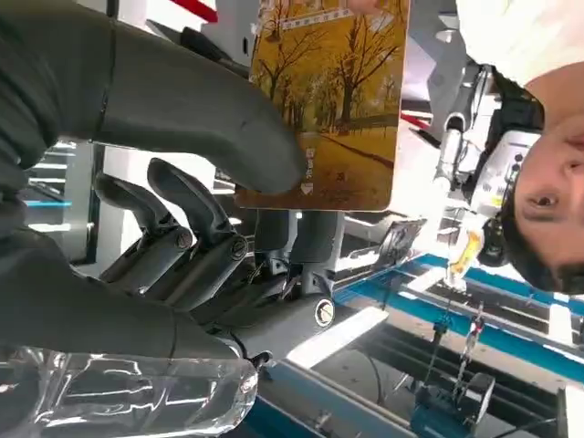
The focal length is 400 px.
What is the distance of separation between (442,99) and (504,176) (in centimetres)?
184.5

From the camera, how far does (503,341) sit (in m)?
4.056

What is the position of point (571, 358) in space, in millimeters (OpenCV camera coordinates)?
(2705, 1346, 3723)

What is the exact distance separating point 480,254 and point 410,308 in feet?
9.952

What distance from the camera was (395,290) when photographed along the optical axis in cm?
494.9

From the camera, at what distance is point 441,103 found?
3.295m

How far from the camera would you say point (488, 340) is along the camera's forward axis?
4.122 meters

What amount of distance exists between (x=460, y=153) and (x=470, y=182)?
0.497ft

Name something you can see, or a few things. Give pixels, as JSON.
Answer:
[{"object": "card", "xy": [332, 101]}]

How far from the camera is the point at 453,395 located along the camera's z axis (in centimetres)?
187.4

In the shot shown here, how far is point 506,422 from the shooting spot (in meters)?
2.927

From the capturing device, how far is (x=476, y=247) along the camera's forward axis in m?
1.748

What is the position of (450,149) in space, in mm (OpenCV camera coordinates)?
(738, -325, 1826)

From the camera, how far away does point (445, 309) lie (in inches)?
174.66
